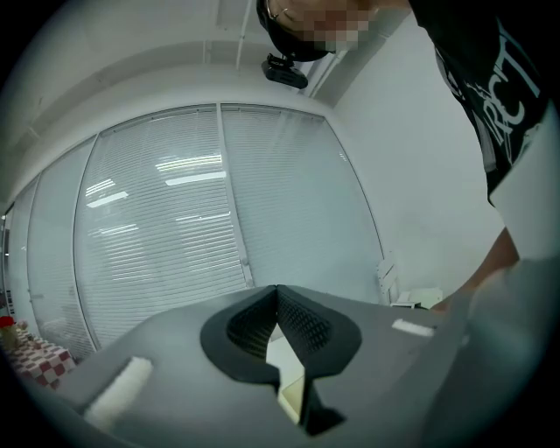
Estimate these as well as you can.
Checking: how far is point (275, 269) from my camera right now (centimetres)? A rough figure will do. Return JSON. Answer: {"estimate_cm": 67}
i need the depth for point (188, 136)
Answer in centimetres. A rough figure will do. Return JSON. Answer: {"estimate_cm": 64}
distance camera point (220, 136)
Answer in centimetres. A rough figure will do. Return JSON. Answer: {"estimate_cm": 71}
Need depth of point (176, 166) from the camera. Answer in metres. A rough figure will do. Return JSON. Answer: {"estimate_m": 0.58}
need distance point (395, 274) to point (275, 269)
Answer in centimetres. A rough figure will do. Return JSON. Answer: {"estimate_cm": 106}
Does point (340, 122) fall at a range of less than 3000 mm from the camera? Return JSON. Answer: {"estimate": true}
